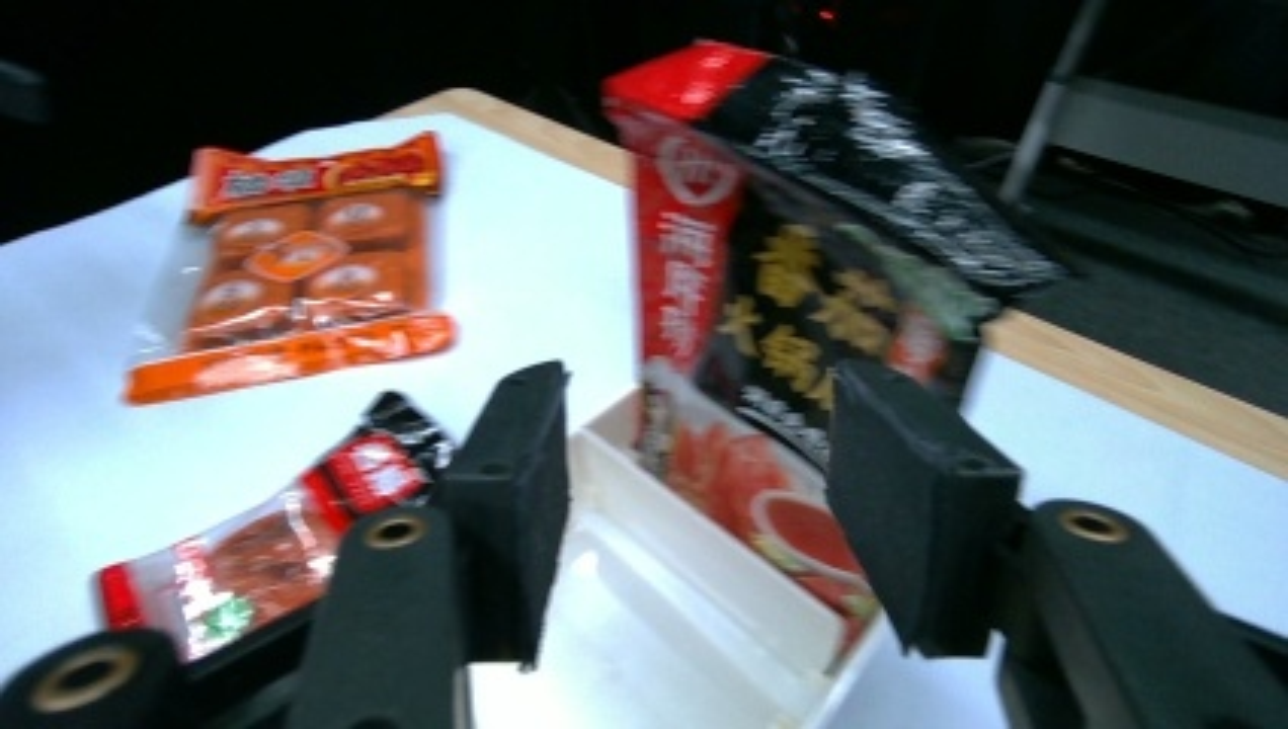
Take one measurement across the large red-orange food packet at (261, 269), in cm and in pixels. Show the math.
Physical size ~ 17.8 cm
Edge pixels: (165, 277), (428, 256)
Size in the image = sqrt((428 - 165)**2 + (277 - 256)**2) = 264 px
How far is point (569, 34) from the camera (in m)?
1.499
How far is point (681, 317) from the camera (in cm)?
24.9
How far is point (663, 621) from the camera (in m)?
0.274
